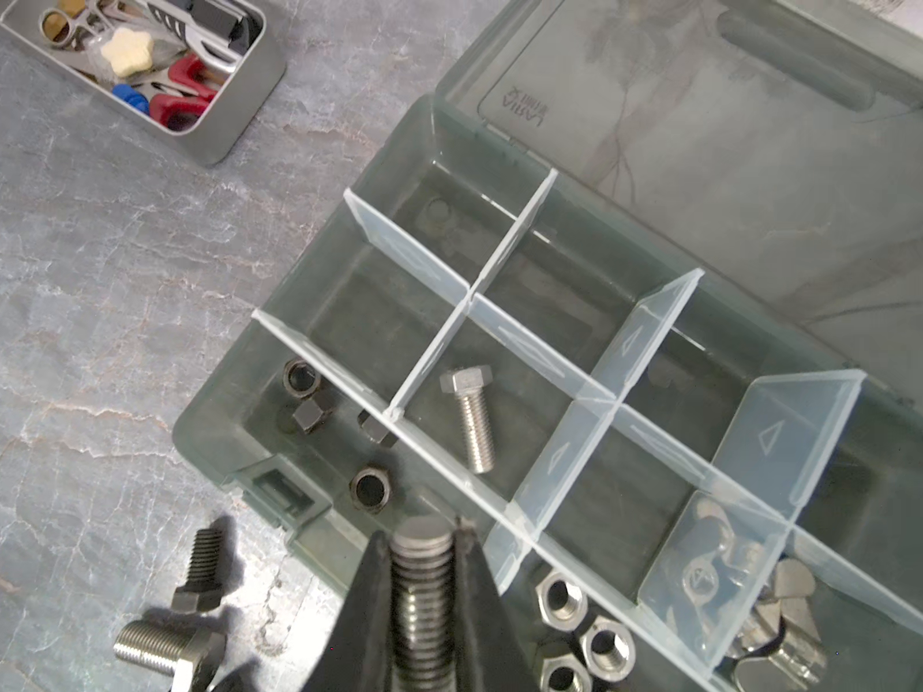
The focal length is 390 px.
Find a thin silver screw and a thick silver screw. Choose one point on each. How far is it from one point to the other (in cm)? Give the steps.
Thin silver screw: pixel (470, 420), depth ≈ 19.5 cm
Thick silver screw: pixel (422, 586), depth ≈ 8.2 cm
Offset across the image ≈ 2.8 cm
Depth offset = 19.5 − 8.2 = 11.3 cm
Distance = √(offset across the image² + depth offset²) = √(2.8² + 11.3²) = 11.6 cm
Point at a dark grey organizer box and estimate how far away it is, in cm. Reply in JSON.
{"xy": [214, 444], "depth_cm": 18.9}
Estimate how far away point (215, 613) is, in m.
0.205
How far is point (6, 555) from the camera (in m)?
0.216
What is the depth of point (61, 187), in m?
0.250
